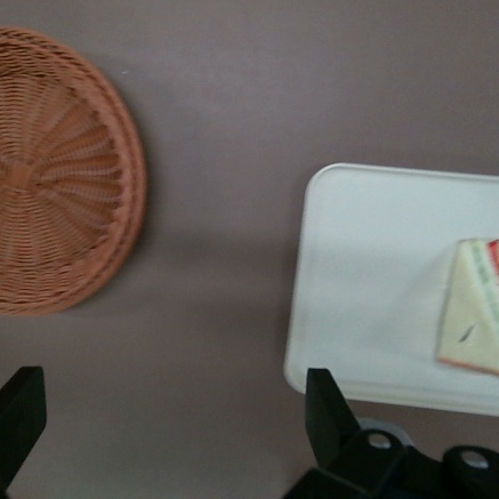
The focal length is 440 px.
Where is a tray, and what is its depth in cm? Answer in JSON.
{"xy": [357, 282], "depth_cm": 49.0}
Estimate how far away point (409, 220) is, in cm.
47.4
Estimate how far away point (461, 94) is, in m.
0.448
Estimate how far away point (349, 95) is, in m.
0.458
